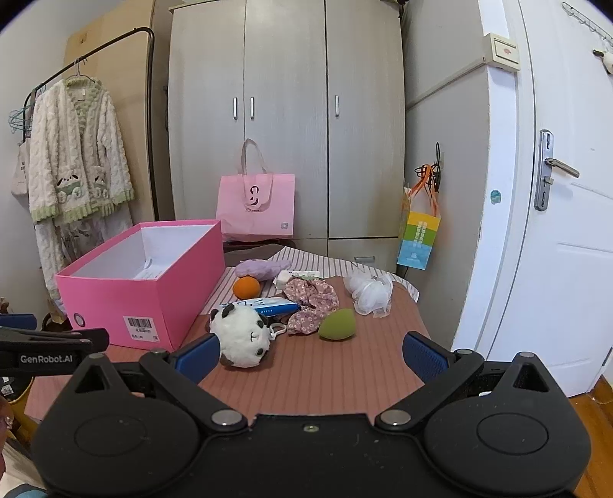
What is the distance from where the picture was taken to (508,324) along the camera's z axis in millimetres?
714

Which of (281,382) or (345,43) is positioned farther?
(345,43)

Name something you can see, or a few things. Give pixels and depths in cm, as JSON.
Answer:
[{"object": "green sponge", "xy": [338, 325], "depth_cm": 38.0}, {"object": "panda toy", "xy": [242, 335], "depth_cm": 30.8}]

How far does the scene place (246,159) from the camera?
44.66 inches

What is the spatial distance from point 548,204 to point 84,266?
1.055 metres

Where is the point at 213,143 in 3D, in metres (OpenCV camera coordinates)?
(-0.414, -0.549, 1.091)

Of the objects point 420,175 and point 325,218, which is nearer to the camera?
point 420,175

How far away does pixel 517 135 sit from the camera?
516mm

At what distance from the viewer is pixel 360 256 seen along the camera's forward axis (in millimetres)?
1351

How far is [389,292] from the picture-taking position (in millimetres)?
451

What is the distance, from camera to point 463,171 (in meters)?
0.699

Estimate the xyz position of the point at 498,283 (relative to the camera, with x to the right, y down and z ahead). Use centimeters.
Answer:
(52.5, 3.4, 67.2)

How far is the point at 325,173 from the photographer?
46.48 inches

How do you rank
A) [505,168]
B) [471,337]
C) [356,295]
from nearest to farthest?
[356,295]
[505,168]
[471,337]

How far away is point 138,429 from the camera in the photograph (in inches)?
1.82

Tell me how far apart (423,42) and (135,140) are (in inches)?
55.16

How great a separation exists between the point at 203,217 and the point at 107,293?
3.200 feet

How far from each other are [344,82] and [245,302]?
1.067 metres
